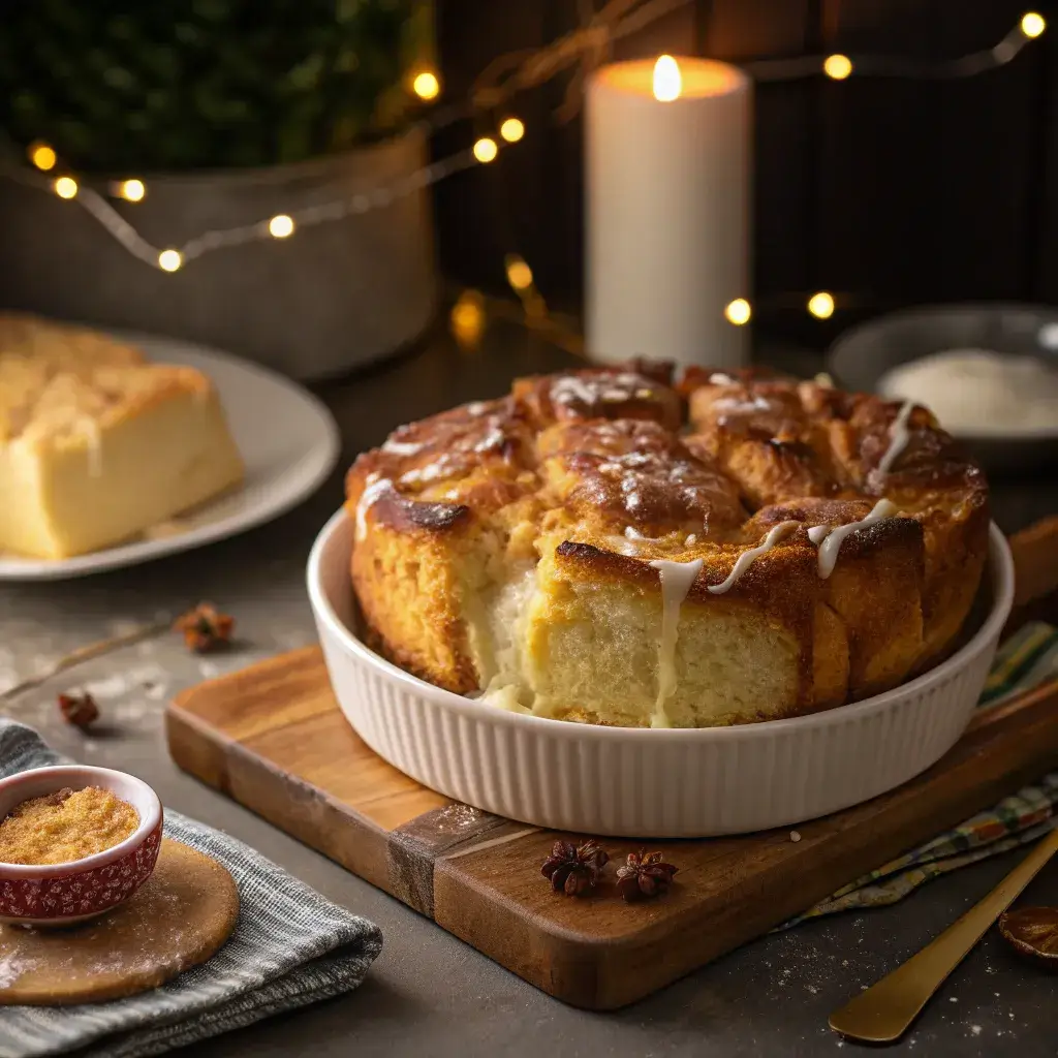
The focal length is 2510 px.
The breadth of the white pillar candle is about 3.2 in.
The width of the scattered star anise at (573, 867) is 0.8 in.
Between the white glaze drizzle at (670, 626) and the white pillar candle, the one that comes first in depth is the white glaze drizzle.
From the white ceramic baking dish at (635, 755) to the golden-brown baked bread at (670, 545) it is 2.9 in.
